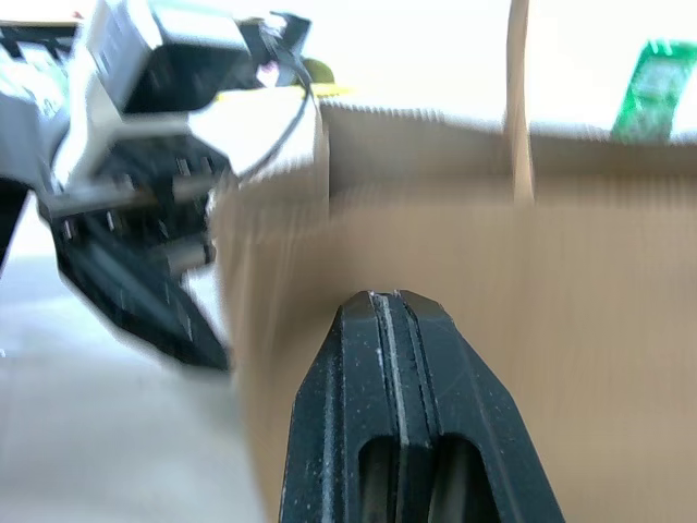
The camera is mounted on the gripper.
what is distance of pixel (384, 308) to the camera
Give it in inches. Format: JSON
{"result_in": 3.0}
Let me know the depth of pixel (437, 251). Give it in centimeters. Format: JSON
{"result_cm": 10.0}
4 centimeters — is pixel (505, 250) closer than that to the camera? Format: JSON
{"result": false}
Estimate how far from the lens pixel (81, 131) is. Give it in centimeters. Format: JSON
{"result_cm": 15.0}
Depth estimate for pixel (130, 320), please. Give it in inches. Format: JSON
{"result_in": 5.4}
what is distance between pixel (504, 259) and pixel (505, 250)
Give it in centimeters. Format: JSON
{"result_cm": 0.2}
